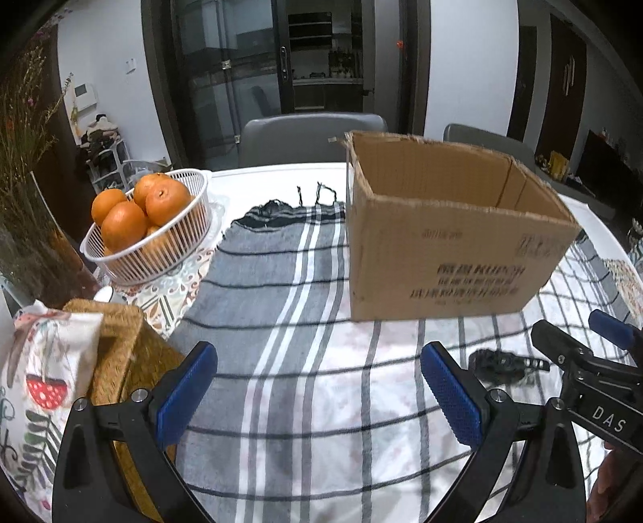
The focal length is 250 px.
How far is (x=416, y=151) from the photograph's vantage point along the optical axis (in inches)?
9.57

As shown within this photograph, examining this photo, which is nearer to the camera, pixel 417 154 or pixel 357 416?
pixel 357 416

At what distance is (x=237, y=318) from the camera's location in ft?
0.869

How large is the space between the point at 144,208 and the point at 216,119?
131.7 centimetres

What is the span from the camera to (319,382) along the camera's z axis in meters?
0.214

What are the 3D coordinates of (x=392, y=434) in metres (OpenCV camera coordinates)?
(0.064, 0.140, 0.176)

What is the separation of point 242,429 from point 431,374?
6.89 inches

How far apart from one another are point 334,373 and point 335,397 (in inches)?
0.97

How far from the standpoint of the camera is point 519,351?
0.683 ft

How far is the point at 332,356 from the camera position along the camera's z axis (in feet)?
0.760

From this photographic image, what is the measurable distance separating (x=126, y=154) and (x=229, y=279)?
164.9 cm

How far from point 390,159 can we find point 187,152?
1.633 meters

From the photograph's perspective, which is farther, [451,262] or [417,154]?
[417,154]

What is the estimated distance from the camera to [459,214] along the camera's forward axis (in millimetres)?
143

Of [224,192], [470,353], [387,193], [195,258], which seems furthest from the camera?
[224,192]

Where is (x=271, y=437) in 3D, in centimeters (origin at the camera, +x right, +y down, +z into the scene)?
(-4.2, 14.3, 18.0)

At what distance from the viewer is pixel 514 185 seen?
0.234m

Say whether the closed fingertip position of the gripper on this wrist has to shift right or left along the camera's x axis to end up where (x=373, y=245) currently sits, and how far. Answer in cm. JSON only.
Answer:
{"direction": "right", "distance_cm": 3.8}

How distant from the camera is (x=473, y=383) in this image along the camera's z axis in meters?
0.071

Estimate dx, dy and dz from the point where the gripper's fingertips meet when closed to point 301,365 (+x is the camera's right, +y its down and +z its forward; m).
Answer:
(-0.016, 0.053, 0.096)

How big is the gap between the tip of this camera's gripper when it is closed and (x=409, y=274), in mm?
101

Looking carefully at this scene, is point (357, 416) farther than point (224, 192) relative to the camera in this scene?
No

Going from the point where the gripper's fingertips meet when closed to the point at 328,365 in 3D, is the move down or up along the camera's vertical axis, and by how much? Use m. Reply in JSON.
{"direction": "down", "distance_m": 0.053}

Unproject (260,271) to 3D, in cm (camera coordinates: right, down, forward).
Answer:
(-7.5, -0.3, 31.1)

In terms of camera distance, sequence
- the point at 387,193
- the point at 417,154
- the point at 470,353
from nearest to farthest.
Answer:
the point at 470,353, the point at 417,154, the point at 387,193

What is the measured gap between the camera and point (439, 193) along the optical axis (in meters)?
0.281

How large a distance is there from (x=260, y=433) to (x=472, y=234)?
0.238 m
